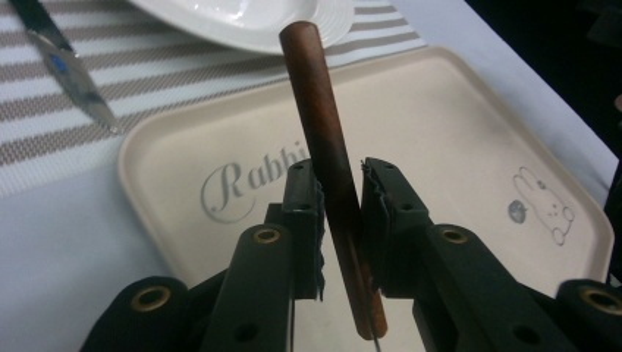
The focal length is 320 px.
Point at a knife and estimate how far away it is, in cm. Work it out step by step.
Position in the image: (63, 63)
Edge pixels: (53, 74), (78, 58)
Size in pixels = √((78 − 53)² + (74 − 58)²) = 30 px
True size ≈ 1.5 cm
Depth = focal length × true size ÷ size in pixels = 320 × 1.5 ÷ 30 = 16.0 cm
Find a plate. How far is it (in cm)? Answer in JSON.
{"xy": [242, 15], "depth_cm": 24.7}
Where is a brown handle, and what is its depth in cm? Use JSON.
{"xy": [301, 43], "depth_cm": 8.4}
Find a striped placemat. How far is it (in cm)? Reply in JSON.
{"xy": [160, 69], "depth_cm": 19.6}
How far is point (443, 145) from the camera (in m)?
0.285
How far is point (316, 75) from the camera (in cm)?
8.6
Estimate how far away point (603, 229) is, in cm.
32.1
